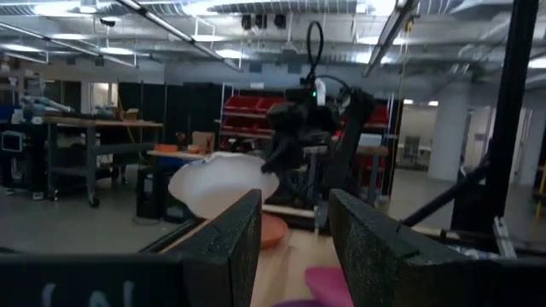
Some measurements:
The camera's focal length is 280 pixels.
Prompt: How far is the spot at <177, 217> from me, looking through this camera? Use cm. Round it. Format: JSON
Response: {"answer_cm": 319}

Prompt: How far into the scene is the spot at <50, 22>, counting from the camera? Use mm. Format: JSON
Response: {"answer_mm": 4873}

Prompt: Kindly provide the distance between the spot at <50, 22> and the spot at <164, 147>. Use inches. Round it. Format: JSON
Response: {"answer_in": 145}

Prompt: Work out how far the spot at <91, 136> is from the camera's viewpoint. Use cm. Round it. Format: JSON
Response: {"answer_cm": 341}

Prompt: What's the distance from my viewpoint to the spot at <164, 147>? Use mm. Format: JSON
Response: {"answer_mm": 3539}

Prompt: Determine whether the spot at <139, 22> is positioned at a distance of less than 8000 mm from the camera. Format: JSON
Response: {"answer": true}

